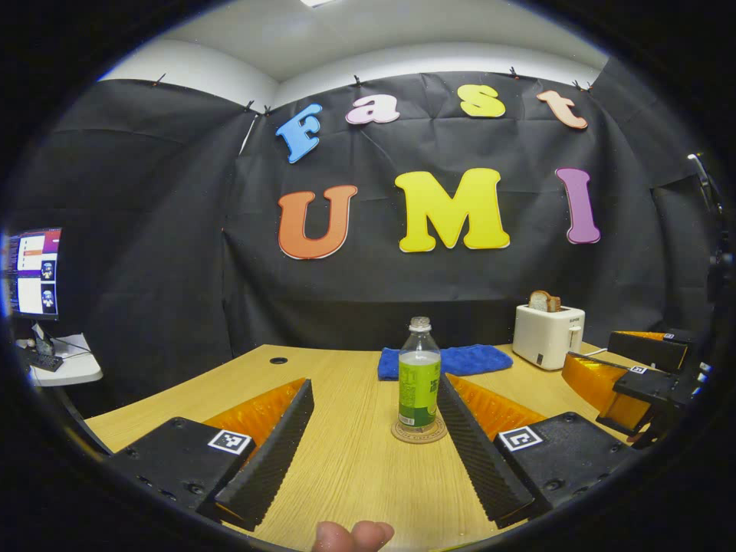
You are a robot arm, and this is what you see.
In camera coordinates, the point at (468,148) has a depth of 68cm.
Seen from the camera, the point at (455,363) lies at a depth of 52cm.
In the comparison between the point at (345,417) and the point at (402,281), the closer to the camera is the point at (345,417).
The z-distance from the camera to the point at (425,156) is 71cm.
